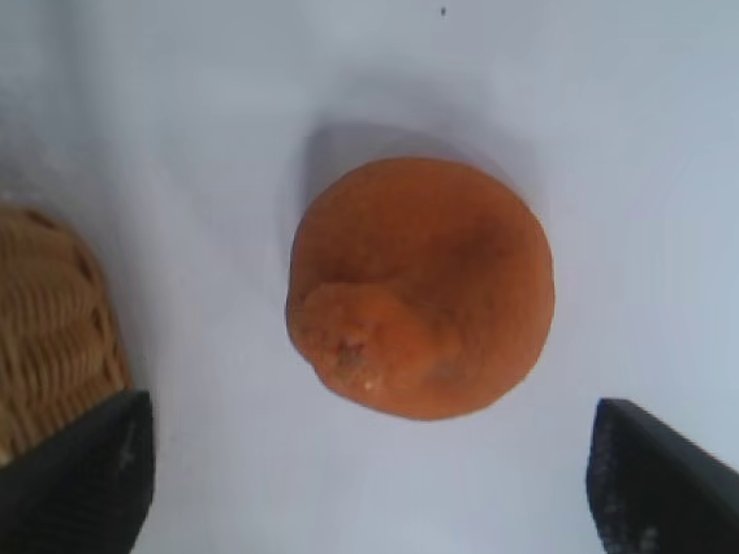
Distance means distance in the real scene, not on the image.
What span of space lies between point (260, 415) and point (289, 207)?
0.086m

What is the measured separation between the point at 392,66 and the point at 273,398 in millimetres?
134

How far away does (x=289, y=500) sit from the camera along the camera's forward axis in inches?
10.62

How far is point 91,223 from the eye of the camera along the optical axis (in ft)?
0.859

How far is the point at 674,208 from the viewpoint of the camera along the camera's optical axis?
203 millimetres

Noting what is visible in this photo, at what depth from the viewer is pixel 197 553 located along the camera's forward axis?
29.0 cm

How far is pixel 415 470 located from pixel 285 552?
7.1cm

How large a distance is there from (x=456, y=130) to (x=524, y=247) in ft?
0.155

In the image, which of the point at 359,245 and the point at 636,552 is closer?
the point at 636,552

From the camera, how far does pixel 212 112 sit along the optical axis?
236 mm

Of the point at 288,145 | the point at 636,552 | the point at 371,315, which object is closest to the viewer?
the point at 636,552

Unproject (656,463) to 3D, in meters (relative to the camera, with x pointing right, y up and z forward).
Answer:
(0.042, -0.027, 0.097)

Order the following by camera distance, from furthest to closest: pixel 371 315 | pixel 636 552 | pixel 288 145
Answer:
pixel 288 145 > pixel 371 315 > pixel 636 552

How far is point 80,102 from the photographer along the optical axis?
0.820 feet

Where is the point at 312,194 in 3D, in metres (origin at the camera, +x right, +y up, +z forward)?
(-0.020, 0.029, 0.234)

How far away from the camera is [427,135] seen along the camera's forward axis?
21.7 cm

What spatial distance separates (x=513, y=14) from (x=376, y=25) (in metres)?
0.043

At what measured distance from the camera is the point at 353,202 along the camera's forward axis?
196 mm

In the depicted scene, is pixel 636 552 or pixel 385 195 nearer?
pixel 636 552

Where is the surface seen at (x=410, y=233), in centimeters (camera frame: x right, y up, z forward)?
(1.1, 1.2, 18.5)

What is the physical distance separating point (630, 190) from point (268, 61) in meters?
0.126

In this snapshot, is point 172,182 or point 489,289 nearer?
point 489,289

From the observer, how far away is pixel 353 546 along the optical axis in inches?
10.44
